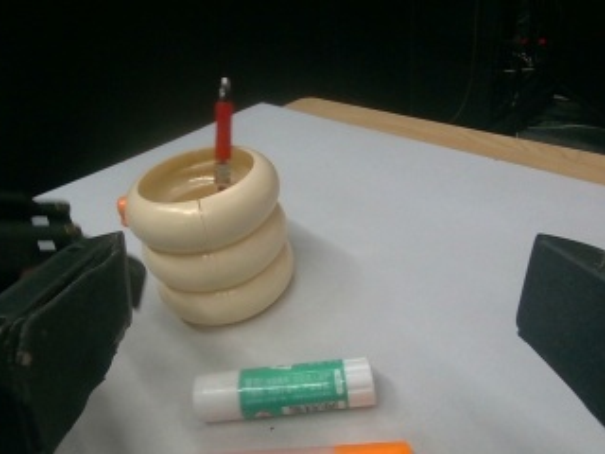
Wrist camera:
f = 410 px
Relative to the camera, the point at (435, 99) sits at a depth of 1.551 metres.
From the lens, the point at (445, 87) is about 1.512 metres away.
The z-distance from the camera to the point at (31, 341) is 0.059 metres.
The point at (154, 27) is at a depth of 0.980 metres.
